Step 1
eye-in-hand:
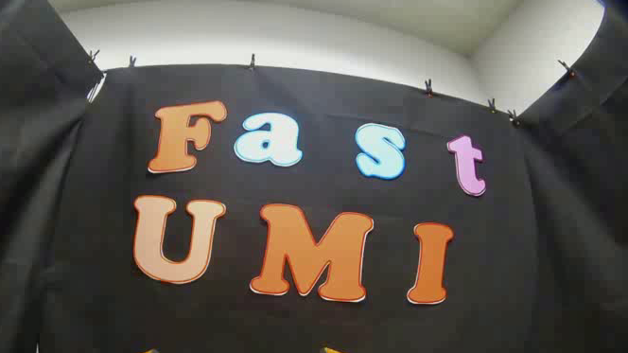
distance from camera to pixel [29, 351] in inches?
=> 17.8 inches
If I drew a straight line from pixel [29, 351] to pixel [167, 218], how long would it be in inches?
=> 26.5 inches
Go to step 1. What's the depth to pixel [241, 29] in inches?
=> 82.9 inches
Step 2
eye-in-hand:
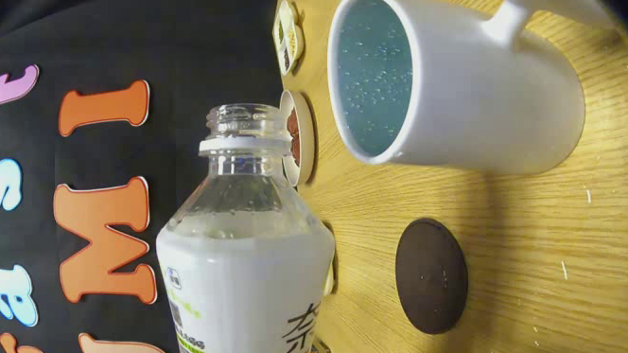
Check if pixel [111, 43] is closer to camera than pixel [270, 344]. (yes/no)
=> No
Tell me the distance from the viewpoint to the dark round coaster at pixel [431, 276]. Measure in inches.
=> 8.6 inches
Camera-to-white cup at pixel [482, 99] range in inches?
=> 3.4 inches
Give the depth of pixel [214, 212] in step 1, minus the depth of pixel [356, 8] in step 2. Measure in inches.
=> 30.2 inches
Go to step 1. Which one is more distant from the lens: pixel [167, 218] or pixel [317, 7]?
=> Pixel [317, 7]
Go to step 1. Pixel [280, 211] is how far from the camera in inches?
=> 35.6 inches
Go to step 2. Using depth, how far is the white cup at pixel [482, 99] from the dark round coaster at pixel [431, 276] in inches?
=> 7.0 inches
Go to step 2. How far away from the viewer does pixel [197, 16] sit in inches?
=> 31.7 inches
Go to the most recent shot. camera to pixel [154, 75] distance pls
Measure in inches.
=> 29.2 inches
